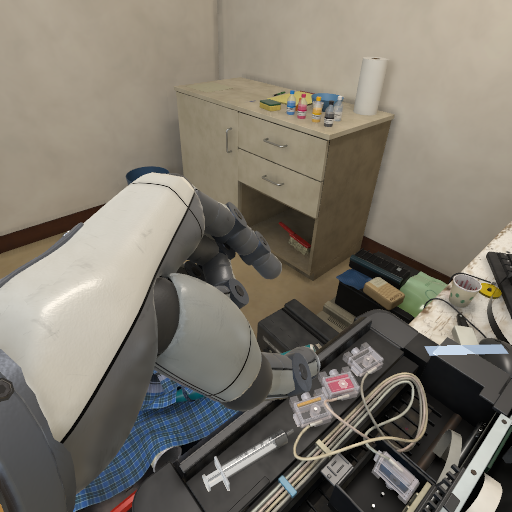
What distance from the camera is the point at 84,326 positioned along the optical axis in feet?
0.245

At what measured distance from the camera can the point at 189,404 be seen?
62.6 centimetres

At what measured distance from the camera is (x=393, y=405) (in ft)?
1.704

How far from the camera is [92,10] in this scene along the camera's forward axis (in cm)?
185.7

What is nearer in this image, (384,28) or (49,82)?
(384,28)

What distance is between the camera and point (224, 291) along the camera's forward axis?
0.162m

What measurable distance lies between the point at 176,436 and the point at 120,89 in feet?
6.910

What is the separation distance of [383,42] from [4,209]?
6.946 feet

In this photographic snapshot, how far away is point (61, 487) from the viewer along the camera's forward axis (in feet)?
0.202

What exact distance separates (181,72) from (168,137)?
1.367ft

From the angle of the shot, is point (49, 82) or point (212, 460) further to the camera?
point (49, 82)

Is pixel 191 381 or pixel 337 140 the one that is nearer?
pixel 191 381

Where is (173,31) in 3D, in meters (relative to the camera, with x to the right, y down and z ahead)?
(-0.498, -1.355, 2.187)

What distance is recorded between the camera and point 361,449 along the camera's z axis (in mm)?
467

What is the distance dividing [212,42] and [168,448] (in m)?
2.513

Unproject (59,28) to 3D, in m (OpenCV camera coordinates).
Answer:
(-0.974, -1.128, 1.796)

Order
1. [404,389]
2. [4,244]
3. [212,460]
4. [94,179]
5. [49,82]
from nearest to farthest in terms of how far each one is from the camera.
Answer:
[212,460] → [404,389] → [49,82] → [4,244] → [94,179]

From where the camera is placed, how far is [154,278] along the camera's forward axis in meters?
0.097

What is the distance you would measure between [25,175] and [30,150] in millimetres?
141

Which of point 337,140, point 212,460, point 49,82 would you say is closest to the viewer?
point 212,460

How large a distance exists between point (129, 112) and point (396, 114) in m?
1.542

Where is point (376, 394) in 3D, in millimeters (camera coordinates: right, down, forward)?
(159, 183, 479)

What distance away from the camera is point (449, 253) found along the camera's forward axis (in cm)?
181.6
